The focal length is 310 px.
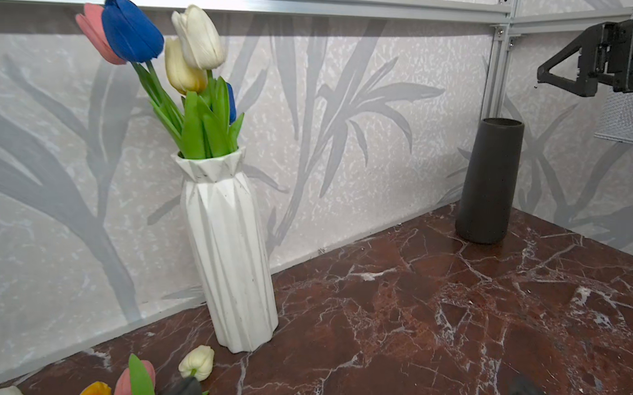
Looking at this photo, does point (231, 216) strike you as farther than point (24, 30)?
No

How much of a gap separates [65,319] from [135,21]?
0.403 metres

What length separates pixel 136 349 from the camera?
43.1 centimetres

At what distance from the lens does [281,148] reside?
21.15 inches

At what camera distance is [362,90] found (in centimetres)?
57.6

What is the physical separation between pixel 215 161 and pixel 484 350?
38.4 centimetres

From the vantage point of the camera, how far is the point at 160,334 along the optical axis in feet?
1.477

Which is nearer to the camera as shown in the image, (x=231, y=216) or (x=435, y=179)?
(x=231, y=216)

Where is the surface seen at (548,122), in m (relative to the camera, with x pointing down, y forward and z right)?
(-0.157, 0.636, 0.519)

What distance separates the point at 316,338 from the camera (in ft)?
1.353

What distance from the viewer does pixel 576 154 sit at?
0.600 meters

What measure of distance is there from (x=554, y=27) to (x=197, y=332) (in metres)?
0.815

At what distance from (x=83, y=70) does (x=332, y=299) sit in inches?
16.25

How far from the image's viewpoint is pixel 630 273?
454 millimetres

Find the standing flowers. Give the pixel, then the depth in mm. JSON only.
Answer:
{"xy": [182, 54], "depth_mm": 294}

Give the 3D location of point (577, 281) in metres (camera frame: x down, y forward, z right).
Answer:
(0.130, 0.453, 0.435)

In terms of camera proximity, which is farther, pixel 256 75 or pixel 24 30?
pixel 256 75

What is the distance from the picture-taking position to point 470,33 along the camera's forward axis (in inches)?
25.71
